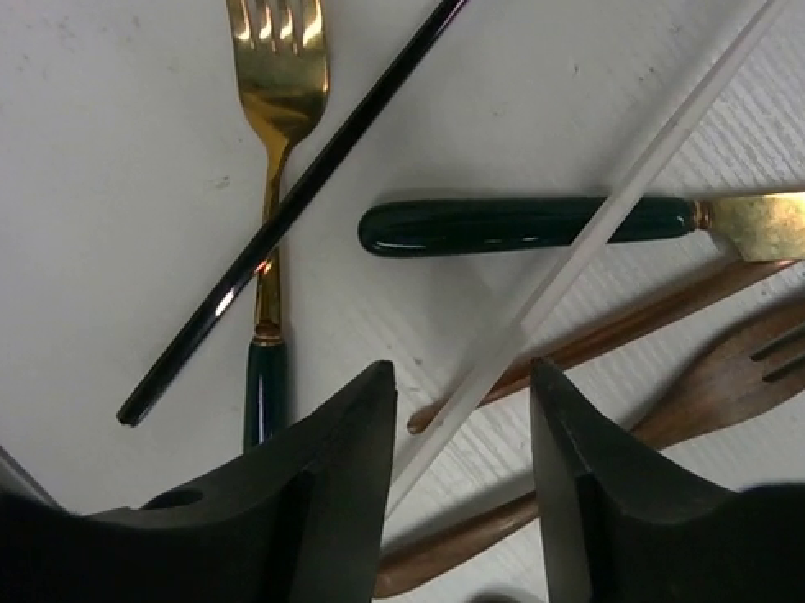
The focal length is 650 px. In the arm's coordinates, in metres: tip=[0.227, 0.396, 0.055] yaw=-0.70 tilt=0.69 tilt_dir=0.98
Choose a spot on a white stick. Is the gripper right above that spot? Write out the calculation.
White stick: pixel (505, 343)
Where the gripper would land: (475, 341)
Gap right in the picture: about 0.008 m
Gap up in the picture: about -0.001 m
Picture right, in the arm's axes = (cos(yaw), sin(yaw)) = (cos(-0.70), sin(-0.70)) = (0.765, -0.644)
Picture up, in the arm's axes = (-sin(yaw), cos(yaw)) = (0.644, 0.765)
Move = gap right * picture right + gap up * picture up = 0.008 * (0.765, -0.644) + (-0.001) * (0.644, 0.765) = (0.005, -0.006) m
New position = tip + move = (0.227, 0.396) + (0.005, -0.006) = (0.232, 0.390) m
Length of the move = sqrt(0.005^2 + (-0.006)^2) = 0.008 m
Lined up (within 0.02 m)? 0.008 < 0.02, so yes
